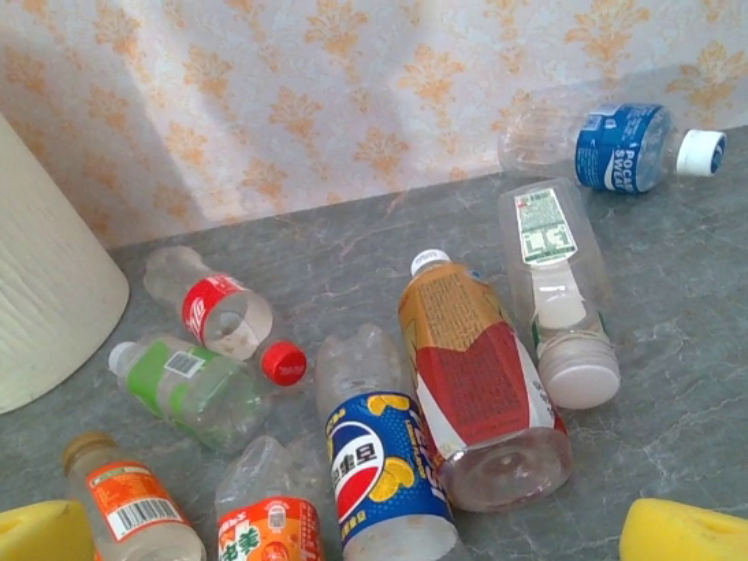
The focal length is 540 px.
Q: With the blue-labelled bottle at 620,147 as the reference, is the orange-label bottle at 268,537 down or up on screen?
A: Down.
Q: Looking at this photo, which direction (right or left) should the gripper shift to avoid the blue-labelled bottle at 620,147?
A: Left.
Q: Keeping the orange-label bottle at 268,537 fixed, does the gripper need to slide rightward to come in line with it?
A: No.
